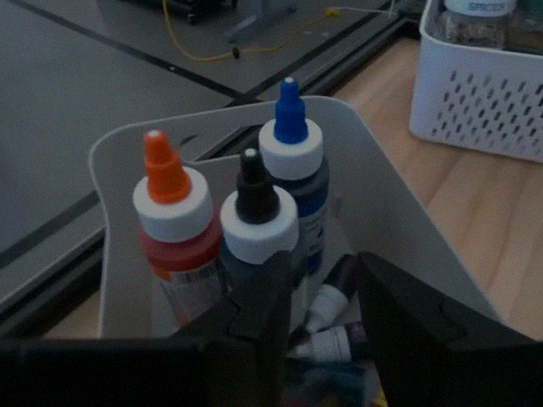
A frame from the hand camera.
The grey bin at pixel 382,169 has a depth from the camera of eighteen centimetres.
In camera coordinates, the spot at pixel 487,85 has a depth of twenty-four centimetres.
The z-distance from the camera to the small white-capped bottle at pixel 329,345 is seventeen centimetres.
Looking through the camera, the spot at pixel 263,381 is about seven centimetres away.
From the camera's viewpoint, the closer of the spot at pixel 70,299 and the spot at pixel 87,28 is the spot at pixel 70,299.
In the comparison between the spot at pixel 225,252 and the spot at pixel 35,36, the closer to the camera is the spot at pixel 225,252.
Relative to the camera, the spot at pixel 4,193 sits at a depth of one hundred fifty-two centimetres.
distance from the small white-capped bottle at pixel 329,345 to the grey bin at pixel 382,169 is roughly nine centimetres
